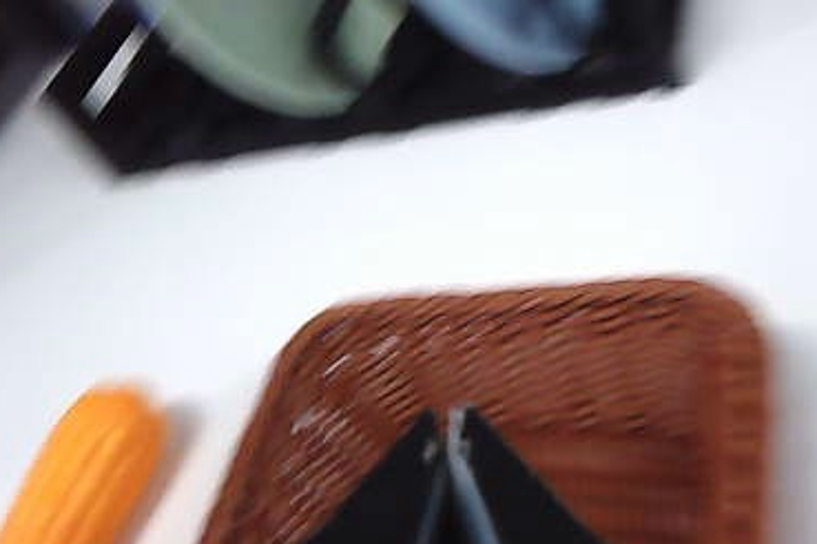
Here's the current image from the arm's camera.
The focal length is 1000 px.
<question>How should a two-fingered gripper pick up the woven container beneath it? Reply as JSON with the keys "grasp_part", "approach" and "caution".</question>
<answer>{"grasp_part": "one wall at the rim", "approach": "come down from above with one finger inside the wall and one outside", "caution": "grip firmly but gently so the weave isn't crushed, and lift slowly because it may tilt"}</answer>
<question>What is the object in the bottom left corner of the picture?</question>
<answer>An orange-yellow ear of corn</answer>
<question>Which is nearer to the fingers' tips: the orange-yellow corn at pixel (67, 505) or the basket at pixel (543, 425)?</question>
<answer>The basket.</answer>
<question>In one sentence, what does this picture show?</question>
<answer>A blurry view from above a white surface shows a gripper over a reddish-brown woven basket, with an orange-yellow ear of corn to the left and a black rack holding green and blue dishes at the top.</answer>
